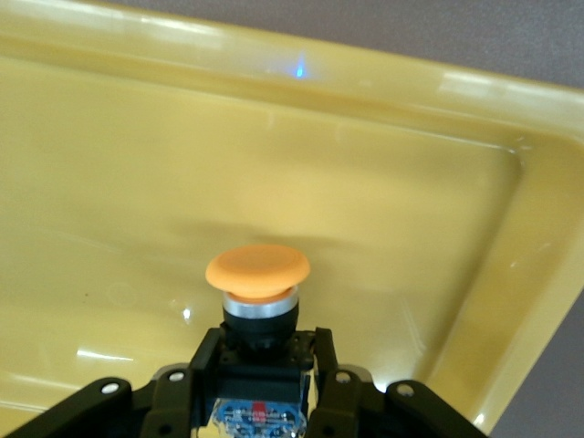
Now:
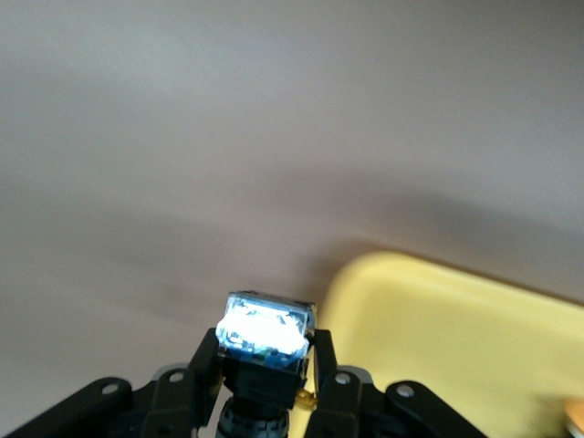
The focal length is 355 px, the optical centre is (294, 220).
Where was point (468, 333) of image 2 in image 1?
[70, 147]
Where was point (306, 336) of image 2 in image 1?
moved
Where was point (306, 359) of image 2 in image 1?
moved
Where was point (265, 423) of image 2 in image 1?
moved
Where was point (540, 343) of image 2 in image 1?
[191, 150]
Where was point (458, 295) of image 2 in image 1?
[12, 73]
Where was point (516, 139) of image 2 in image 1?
out of view
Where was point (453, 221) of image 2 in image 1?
out of view
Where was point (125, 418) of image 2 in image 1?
on the gripper
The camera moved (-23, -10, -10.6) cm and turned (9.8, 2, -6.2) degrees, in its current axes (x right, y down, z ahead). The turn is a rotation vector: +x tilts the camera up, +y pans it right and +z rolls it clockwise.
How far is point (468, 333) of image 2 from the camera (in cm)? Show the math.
Match in image 1: (70, 147)
Lens distortion: small
With the camera's turn undone = (70, 147) rotated by (-9.8, -2, 6.2) degrees = (64, 184)
Disparity in x = 64 - 468 = -404 px
Pixels from centre = 64 - 294 = -230 px
Depth = (focal length × move right - pixels from centre × move ahead) / disparity = (355 × (-23) - (-230) × (-10.6)) / (-404) = (-8165 - 2438) / (-404) = -10603 / (-404) = 26.2 cm
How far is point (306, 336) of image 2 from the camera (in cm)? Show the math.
Match in image 1: it moved, so can't triangulate
Estimated depth ≈ 13.6 cm
